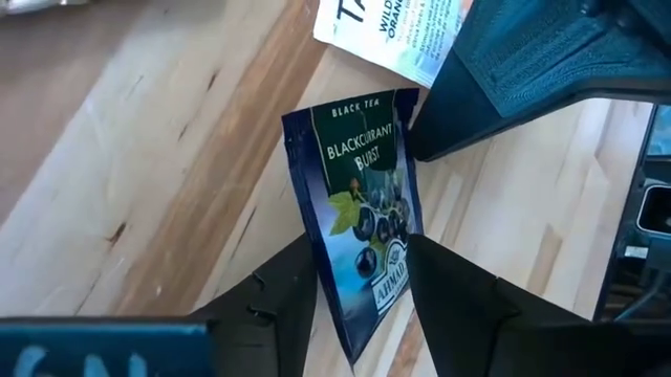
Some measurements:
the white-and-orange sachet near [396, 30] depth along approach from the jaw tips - 3.2 cm
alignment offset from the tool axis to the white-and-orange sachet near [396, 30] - right 1.0 cm and up 6.8 cm
